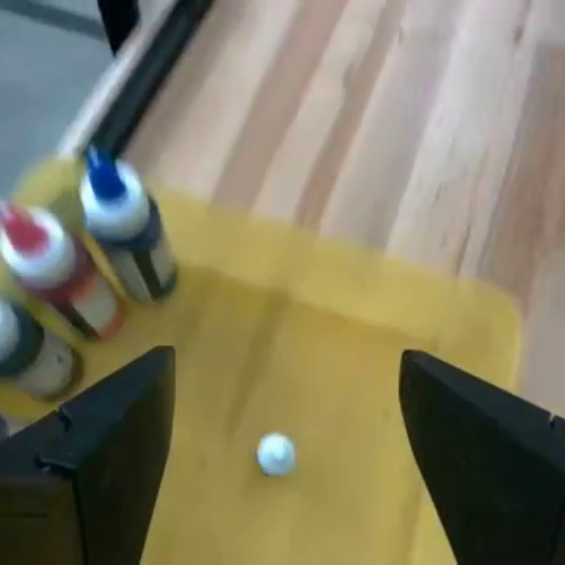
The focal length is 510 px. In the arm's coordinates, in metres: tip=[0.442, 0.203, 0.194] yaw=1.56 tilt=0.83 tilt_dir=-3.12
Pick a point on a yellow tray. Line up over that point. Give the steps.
Yellow tray: pixel (375, 320)
Spot straight below the gripper: (287, 470)
Error right in the image ≈ 0.055 m
Error up in the image ≈ 0.087 m
Image right, in the arm's axes = (cos(yaw), sin(yaw)) = (cos(1.56), sin(1.56)) = (0.011, 1.000)
Image up, in the arm's axes = (-sin(yaw), cos(yaw)) = (-1.000, 0.011)
Move = error right * image right + error up * image up = 0.055 * (0.011, 1.000) + 0.087 * (-1.000, 0.011) = (-0.086, 0.056) m
Target = tip + move = (0.442, 0.203) + (-0.086, 0.056) = (0.356, 0.259) m
Length of the move = sqrt((-0.086)^2 + 0.056^2) = 0.103 m
Lined up before moving (within 0.02 m)? 0.103 >= 0.02, so no
